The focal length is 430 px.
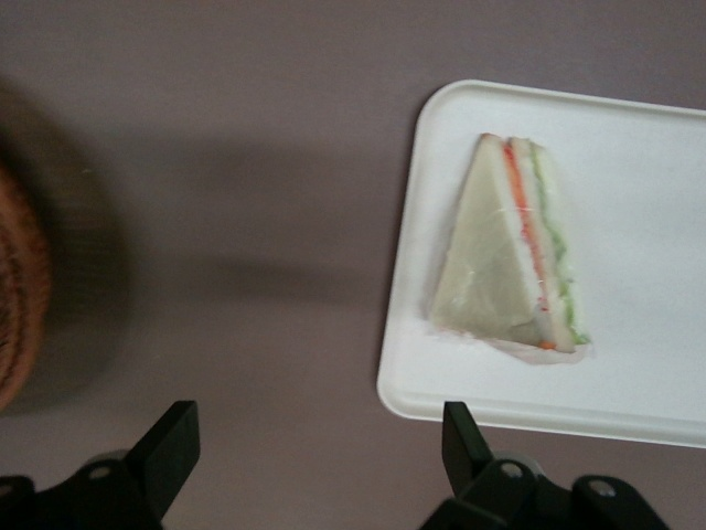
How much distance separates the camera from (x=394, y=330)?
1.140 feet

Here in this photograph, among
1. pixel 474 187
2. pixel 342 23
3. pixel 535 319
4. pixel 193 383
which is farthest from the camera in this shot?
pixel 193 383

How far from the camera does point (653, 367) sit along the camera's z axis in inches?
14.02

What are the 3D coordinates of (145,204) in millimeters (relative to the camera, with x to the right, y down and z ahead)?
(-158, -49, 318)

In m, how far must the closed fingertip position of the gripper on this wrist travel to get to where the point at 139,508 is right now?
0.084

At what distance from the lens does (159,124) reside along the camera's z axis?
300mm

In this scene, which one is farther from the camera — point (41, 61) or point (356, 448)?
point (356, 448)

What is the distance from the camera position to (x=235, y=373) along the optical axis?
36.5 centimetres

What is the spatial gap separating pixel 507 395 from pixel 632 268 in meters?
0.142

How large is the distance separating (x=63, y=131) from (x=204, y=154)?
10.0cm

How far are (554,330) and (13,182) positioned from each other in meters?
0.384

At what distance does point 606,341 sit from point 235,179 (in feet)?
1.053

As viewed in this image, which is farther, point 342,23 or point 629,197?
point 629,197

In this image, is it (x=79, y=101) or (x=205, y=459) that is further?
(x=205, y=459)

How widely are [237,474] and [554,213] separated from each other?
0.356m

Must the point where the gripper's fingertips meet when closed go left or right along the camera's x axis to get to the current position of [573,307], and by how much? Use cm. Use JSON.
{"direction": "right", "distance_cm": 14.2}

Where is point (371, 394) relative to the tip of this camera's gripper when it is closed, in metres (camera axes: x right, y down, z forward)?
(0.025, 0.055, 0.208)

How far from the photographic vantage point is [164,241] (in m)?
0.327

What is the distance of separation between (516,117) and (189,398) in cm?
34.6

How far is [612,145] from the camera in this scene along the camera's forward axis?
11.84 inches

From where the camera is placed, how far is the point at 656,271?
329 millimetres

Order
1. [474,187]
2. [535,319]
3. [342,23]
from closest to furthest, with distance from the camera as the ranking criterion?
[535,319] < [342,23] < [474,187]

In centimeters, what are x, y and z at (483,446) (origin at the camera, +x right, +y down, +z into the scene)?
(3.5, 4.8, 11.7)

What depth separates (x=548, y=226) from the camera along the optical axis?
0.290m

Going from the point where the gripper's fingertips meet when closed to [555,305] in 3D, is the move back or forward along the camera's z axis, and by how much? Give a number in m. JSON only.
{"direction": "forward", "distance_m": 0.089}

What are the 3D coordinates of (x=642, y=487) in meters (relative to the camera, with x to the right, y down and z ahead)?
(0.269, 0.203, 0.399)

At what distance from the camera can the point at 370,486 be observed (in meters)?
0.404
